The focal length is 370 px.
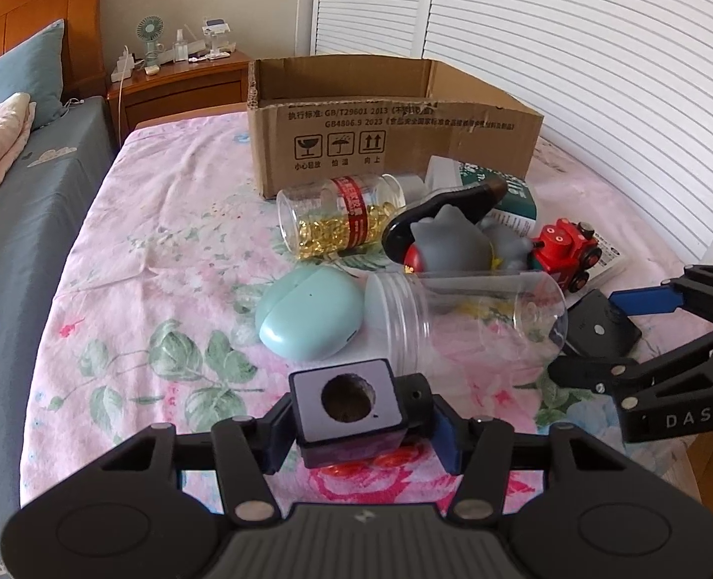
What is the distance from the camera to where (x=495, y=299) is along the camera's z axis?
15.6 cm

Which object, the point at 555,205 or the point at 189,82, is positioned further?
the point at 189,82

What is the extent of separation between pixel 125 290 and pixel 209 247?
0.06 meters

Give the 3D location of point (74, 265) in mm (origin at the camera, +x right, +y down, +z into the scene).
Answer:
(-210, -22, 219)

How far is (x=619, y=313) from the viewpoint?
20.7cm

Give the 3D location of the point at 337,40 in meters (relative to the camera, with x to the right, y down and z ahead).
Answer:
(-0.076, -0.915, 1.140)

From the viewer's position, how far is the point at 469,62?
65.5 cm

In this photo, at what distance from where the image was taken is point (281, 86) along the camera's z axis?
1.375ft

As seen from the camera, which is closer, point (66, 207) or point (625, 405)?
point (625, 405)

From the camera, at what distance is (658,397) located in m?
0.10

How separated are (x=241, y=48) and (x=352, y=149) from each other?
137.9 centimetres

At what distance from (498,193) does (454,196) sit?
3.0 cm

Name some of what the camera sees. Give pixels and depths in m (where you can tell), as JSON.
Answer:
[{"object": "bedside table", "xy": [179, 78], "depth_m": 0.883}, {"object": "open cardboard box", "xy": [393, 132], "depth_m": 0.262}, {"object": "clear empty jar", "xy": [468, 317]}, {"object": "mint case", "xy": [311, 312], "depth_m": 0.174}, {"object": "grey toy", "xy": [448, 237], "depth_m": 0.184}]

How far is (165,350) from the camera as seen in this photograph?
17.8cm

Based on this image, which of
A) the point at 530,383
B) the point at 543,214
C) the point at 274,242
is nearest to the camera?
the point at 530,383

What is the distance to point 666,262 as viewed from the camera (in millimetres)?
271

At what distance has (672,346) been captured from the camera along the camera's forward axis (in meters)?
0.20

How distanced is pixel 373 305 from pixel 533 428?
9.9 centimetres
